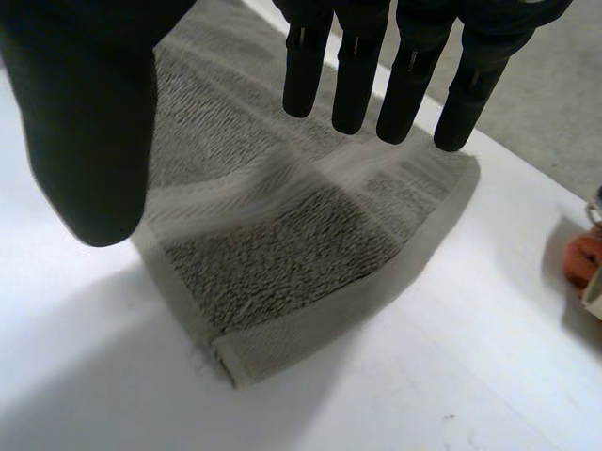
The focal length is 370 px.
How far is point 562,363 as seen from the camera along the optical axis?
0.717ft

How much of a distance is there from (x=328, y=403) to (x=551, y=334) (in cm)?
18.0

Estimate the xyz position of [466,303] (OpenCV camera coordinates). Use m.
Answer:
(0.101, 0.049, 0.221)

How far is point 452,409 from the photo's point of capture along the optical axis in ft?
0.53

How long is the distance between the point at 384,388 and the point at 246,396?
5.8cm

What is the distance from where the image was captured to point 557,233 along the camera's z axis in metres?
0.38

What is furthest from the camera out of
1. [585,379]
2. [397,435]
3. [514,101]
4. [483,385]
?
[514,101]

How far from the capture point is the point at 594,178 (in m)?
0.57

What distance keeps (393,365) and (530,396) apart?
0.270 feet

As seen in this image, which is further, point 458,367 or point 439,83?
point 439,83

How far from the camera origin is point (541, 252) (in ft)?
1.08

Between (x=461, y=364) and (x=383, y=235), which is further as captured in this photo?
(x=383, y=235)

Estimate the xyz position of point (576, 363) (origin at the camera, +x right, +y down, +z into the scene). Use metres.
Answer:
(0.170, 0.086, 0.225)

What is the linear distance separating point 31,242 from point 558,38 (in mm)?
680

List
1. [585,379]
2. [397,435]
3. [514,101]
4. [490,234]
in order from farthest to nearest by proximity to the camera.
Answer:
[514,101]
[490,234]
[585,379]
[397,435]

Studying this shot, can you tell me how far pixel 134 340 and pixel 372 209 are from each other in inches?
6.52

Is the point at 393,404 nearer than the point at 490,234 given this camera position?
Yes

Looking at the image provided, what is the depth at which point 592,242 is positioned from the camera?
0.28 m

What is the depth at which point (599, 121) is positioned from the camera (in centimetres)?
54.0

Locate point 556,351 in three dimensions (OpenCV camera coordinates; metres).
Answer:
(0.158, 0.079, 0.225)

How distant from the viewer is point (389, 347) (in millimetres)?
172

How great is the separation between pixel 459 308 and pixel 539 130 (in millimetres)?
508

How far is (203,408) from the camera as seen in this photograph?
130mm
